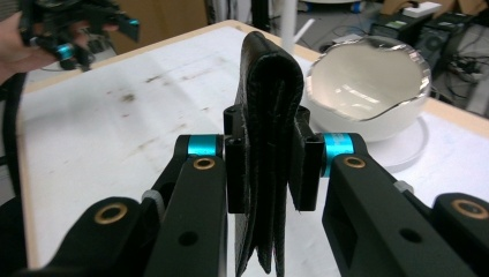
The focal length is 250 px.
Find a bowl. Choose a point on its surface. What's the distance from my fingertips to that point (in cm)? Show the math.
Where the fingertips would meet: at (264, 152), depth ≈ 11.2 cm
Bowl: at (369, 80), depth ≈ 33.1 cm
Ahead = object depth - fingertip depth = 33.1 - 11.2 = 21.9 cm
Right of the fingertips ≈ 15.7 cm
Down from the fingertips ≈ -8.3 cm
Distance = sqrt(ahead^2 + right^2 + down^2) = sqrt(21.9^2 + 15.7^2 + (-8.3)^2) = 28.2 cm
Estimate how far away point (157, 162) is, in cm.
33.6
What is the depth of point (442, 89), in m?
1.47
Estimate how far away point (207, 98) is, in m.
0.44
